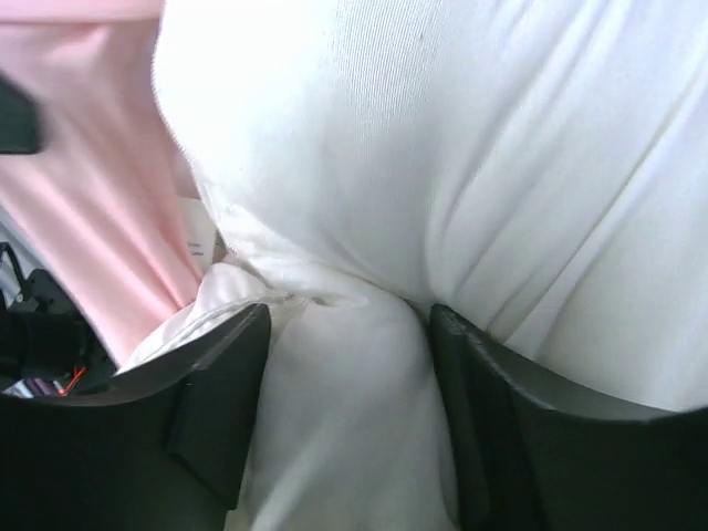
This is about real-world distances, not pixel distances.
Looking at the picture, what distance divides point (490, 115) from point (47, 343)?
44.8 centimetres

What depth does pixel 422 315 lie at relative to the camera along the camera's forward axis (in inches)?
5.87

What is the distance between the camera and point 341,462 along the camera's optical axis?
126 millimetres

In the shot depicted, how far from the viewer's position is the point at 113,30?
0.407 feet

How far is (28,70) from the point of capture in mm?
111

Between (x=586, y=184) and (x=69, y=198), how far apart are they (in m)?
0.16

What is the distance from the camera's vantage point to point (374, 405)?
0.426 ft

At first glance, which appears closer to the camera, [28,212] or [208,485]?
[208,485]

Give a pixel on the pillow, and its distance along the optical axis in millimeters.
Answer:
[465,144], 113 millimeters

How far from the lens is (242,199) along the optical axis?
0.14 metres

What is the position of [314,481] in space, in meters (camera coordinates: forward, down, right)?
(0.124, 0.063, -0.012)

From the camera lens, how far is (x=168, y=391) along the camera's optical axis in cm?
7.8

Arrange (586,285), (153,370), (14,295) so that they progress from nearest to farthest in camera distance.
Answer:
(153,370) → (586,285) → (14,295)

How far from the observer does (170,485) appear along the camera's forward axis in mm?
79

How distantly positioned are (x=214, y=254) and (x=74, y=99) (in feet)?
0.21

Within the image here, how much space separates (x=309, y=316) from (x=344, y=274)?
18mm

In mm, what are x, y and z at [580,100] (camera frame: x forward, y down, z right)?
(105, -40, 55)

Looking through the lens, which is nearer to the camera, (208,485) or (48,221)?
(208,485)
